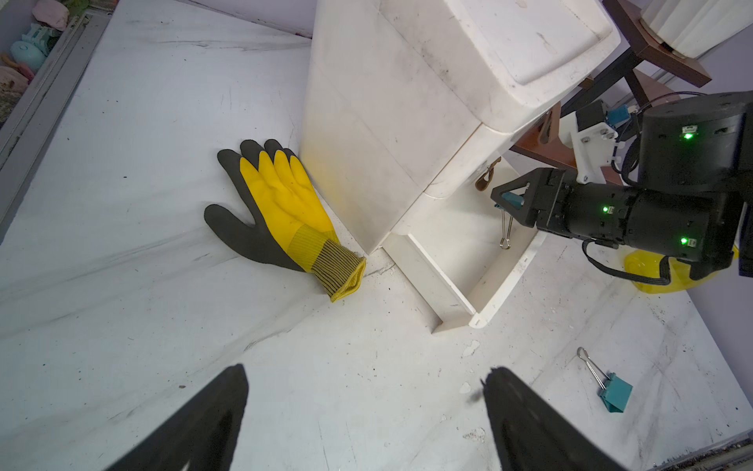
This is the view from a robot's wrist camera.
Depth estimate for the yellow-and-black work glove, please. 12.2 inches.
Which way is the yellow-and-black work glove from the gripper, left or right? Left.
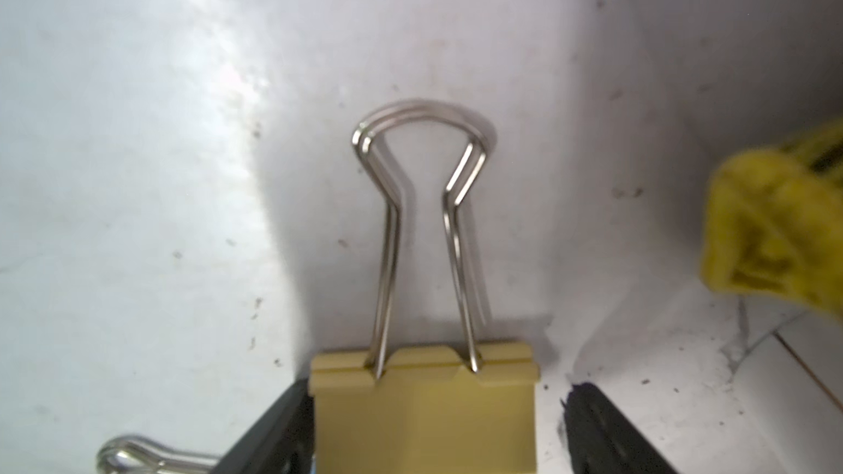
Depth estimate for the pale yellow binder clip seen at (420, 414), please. 3.3 inches.
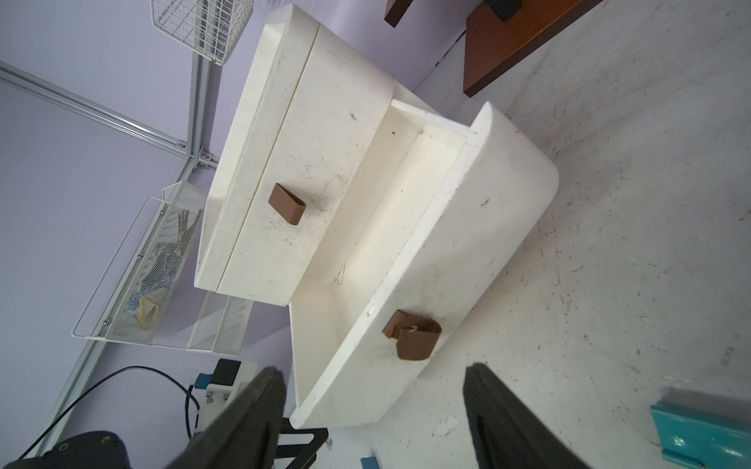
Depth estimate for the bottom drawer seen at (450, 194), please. 5.9 inches.
